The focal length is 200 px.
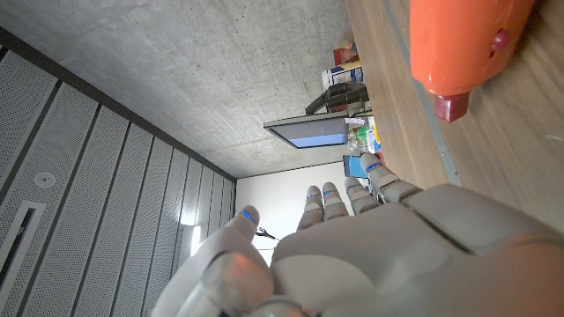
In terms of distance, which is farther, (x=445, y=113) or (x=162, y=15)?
(x=162, y=15)

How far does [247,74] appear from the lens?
1233mm

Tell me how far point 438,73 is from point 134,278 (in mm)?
1844

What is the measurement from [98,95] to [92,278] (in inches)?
41.51

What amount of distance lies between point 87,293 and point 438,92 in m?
1.717

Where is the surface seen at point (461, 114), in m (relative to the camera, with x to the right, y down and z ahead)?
(0.137, -0.038, 0.150)

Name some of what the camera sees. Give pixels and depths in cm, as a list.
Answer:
- orange electric screwdriver [458, 44]: 10.8 cm

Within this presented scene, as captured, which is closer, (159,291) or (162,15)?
(162,15)

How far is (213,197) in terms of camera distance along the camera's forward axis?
7.411 feet

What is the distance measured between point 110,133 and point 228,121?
0.798 meters

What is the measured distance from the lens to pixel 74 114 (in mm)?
1169

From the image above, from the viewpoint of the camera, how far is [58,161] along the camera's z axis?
1075 mm

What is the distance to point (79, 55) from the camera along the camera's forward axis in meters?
1.084

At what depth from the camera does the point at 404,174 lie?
1.172ft

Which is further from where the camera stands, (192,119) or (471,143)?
(192,119)

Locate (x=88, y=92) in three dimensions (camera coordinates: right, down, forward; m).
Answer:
(-1.244, -0.449, 1.250)

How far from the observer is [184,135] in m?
1.800

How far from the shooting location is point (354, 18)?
0.592 m
